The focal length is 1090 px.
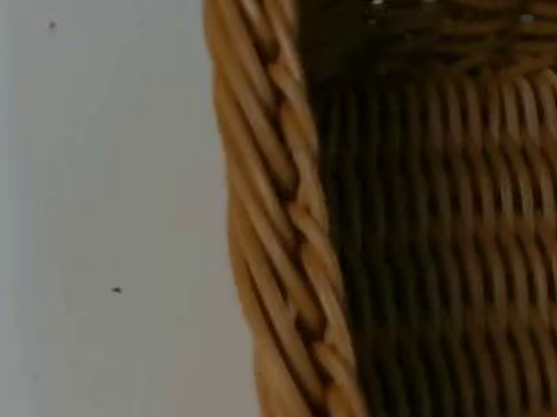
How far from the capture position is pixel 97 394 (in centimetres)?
23.0

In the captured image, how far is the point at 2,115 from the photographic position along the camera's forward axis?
0.250m

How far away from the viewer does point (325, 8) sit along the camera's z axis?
24.4 cm

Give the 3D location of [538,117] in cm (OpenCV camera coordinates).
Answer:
(6.2, -2.1, 27.2)

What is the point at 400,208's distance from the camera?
0.823 ft

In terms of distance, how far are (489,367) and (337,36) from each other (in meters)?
0.081

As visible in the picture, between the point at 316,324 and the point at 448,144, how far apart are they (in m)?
0.112

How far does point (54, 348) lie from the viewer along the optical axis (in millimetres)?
231

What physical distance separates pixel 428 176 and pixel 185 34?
0.070m

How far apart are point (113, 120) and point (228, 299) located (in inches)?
1.98

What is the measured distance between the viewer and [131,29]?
0.270m

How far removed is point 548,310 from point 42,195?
11.7cm

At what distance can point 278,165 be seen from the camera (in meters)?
0.171

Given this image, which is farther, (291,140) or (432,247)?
(432,247)

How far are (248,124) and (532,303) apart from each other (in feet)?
0.350

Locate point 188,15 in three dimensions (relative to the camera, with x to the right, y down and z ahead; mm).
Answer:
(-22, -48, 277)

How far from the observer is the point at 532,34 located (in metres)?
0.271

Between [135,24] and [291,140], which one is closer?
[291,140]

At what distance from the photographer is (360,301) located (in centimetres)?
23.9

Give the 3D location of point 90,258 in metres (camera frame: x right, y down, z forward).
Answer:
(-0.042, 0.011, 0.242)
